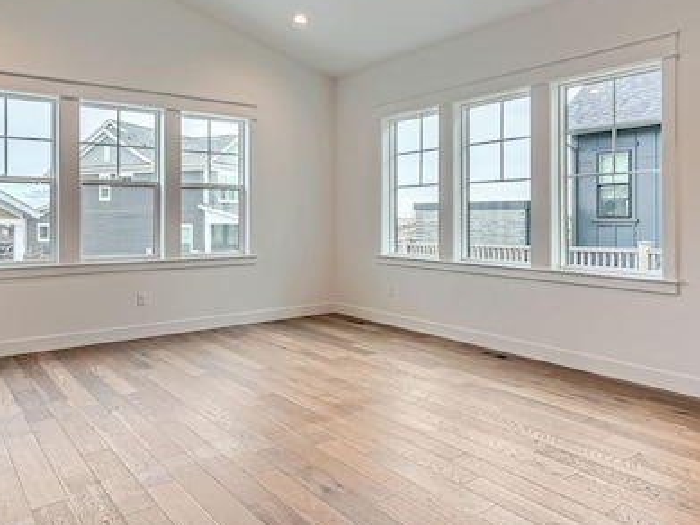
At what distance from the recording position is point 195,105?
18.1ft

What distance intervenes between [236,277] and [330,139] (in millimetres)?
1985

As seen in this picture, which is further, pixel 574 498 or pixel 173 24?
pixel 173 24

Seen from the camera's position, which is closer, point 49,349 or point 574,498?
point 574,498

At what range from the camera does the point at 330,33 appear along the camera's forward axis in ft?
17.9

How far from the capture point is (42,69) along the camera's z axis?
456 cm

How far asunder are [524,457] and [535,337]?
200 cm

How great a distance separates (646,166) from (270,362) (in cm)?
312

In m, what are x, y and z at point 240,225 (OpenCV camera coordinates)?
(-1.20, -0.41, 6.06)

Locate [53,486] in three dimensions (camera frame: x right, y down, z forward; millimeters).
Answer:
(-1313, 982, 2489)

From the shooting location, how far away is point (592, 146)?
4.44 meters

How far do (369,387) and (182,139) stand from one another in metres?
3.15

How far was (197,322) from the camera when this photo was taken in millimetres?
5686

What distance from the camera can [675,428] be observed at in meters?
3.37

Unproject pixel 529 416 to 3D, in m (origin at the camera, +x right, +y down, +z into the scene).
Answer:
(1.03, 0.88, 3.51)

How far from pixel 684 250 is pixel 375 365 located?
225 centimetres

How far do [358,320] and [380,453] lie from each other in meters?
3.41

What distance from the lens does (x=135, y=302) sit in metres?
5.28

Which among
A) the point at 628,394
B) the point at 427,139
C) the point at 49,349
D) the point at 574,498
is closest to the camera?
the point at 574,498

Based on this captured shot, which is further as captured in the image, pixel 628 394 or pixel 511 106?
pixel 511 106

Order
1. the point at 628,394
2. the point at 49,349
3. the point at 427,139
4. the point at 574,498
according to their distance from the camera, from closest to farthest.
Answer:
the point at 574,498 → the point at 628,394 → the point at 49,349 → the point at 427,139

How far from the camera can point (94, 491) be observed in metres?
2.46

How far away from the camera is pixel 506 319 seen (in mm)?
4995
